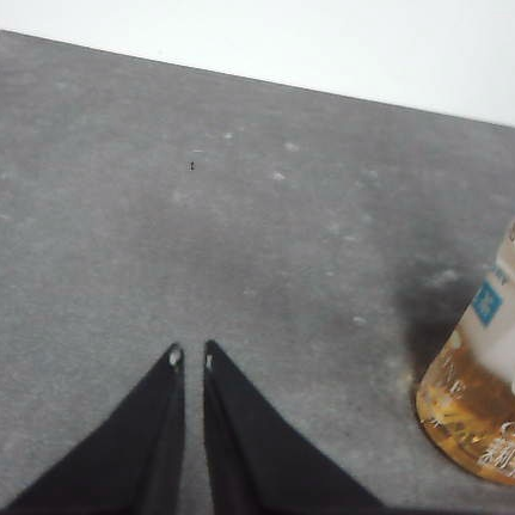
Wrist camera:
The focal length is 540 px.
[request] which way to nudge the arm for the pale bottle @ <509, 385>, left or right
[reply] Right
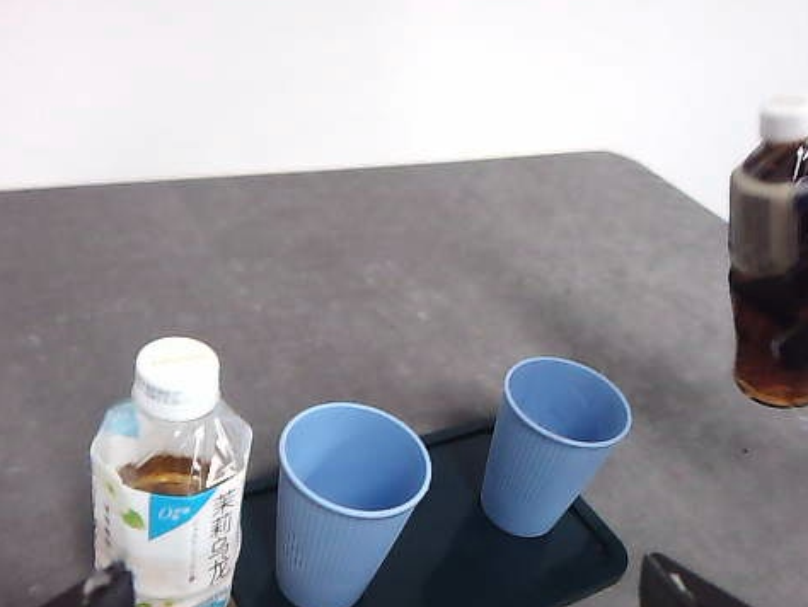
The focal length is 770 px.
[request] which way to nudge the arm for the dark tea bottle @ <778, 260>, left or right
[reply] Right
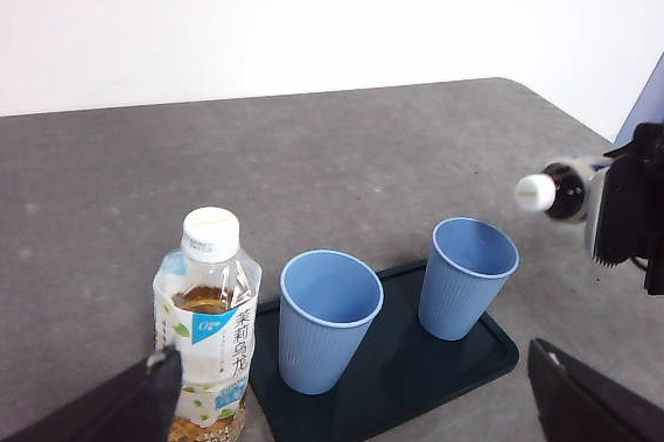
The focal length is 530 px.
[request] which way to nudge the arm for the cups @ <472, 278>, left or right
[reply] Right
